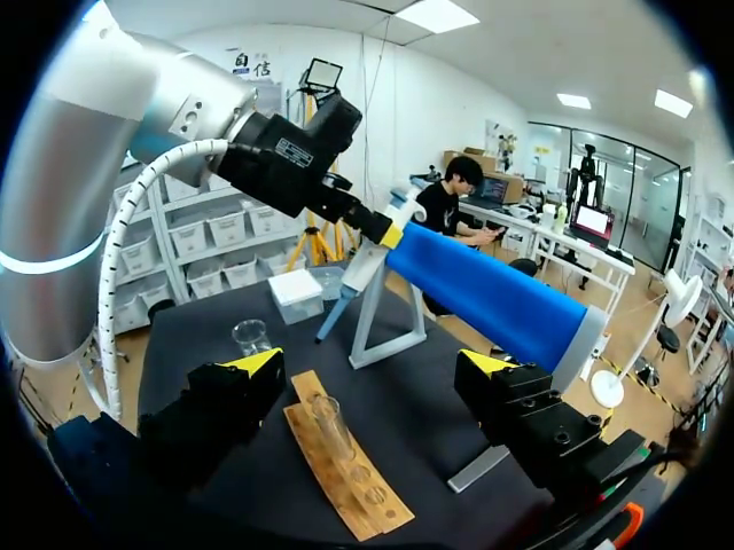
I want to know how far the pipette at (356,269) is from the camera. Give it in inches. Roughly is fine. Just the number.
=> 11
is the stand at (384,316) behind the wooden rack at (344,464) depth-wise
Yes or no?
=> yes
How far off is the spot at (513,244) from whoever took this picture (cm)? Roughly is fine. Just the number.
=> 292
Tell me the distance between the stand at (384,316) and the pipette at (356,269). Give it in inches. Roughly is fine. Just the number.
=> 12
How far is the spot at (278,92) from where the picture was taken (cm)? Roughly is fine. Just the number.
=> 168
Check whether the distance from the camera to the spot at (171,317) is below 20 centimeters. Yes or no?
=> no
